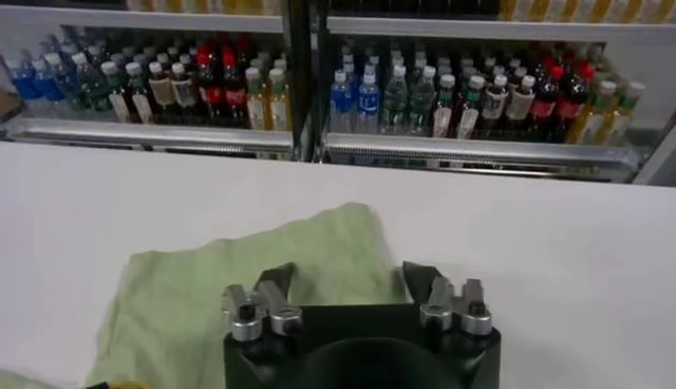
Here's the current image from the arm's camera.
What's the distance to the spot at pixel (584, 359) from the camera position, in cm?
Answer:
18.2
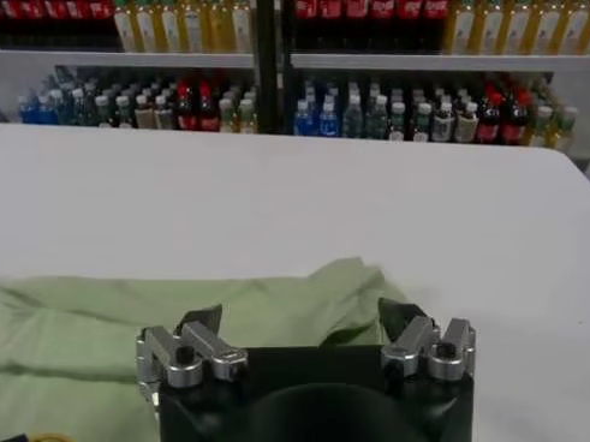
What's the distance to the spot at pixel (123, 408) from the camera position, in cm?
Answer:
24.3
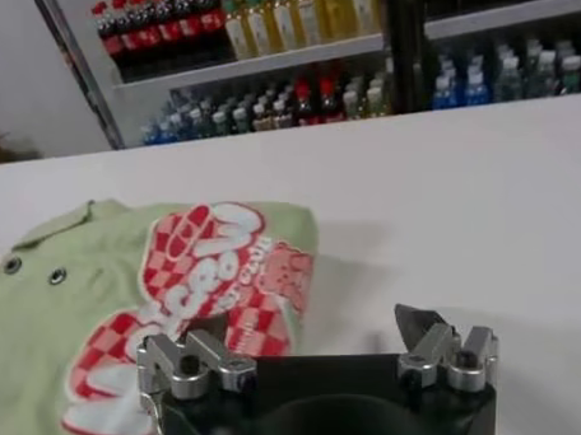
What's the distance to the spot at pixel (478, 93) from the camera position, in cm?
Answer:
109.2
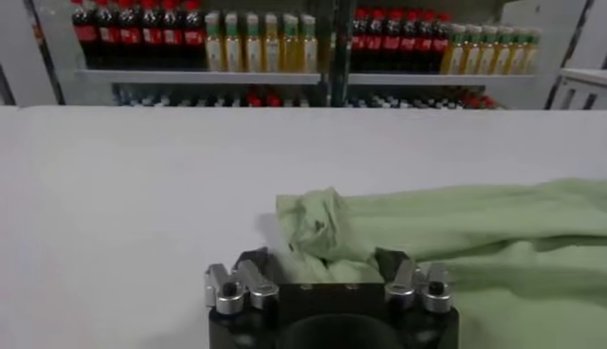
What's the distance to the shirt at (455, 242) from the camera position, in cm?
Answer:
25.3
